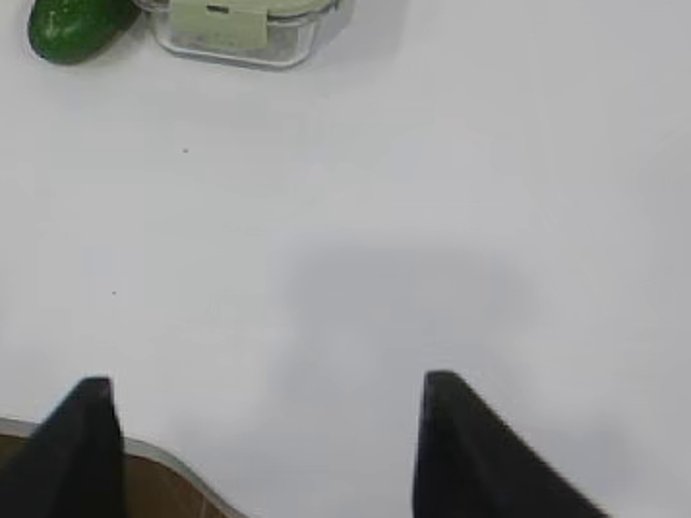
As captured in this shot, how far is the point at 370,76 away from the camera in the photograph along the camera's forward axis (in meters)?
0.48

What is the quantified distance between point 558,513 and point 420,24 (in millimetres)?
439

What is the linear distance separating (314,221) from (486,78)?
0.12 meters

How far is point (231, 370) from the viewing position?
0.38 m

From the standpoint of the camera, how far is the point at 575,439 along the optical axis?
375 mm

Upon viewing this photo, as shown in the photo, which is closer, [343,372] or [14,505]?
[14,505]

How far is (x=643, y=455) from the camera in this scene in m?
0.37

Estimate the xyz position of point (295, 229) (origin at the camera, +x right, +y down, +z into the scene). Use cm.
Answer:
(-2.3, -1.3, 42.4)

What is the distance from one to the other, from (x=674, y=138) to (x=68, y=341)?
11.62 inches

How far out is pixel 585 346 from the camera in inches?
15.70

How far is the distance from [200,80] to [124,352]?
157mm

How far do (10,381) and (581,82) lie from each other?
306 millimetres

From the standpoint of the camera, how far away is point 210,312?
397mm

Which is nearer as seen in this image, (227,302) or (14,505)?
(14,505)

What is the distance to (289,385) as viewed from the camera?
38.0cm

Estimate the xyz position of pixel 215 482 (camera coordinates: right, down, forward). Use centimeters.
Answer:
(-4.9, 8.4, 35.6)

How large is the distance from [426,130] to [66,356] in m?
0.20

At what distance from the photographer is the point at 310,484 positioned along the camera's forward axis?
0.36 meters

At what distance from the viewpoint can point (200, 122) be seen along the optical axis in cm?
45.6

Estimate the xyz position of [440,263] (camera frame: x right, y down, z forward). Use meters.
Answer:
(0.041, 0.002, 0.417)
